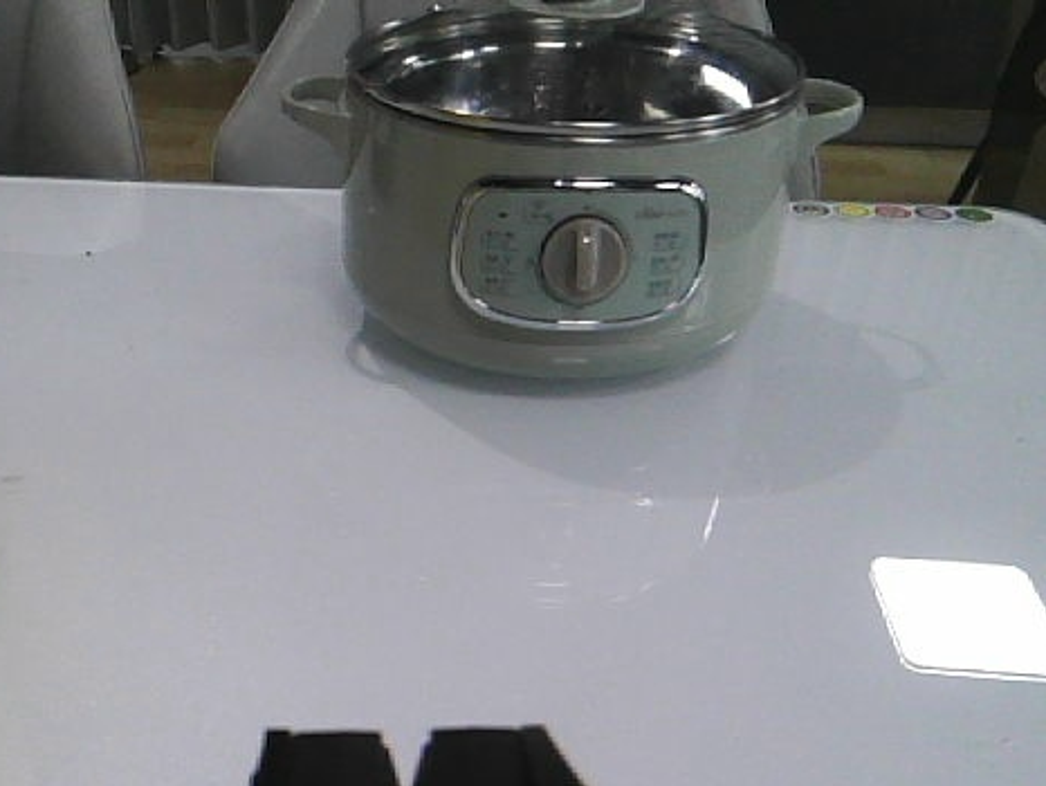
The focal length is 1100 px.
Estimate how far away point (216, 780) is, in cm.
37.7
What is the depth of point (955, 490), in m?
0.515
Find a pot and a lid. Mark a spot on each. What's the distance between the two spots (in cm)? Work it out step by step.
Pot: at (564, 200), depth ≈ 50.4 cm
Lid: at (508, 68), depth ≈ 65.1 cm
Difference across the image ≈ 11.9 cm
Depth difference = 65.1 − 50.4 = 14.7 cm
Distance = √(difference across the image² + depth difference²) = √(11.9² + 14.7²) = 18.9 cm
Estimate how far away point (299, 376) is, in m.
0.604
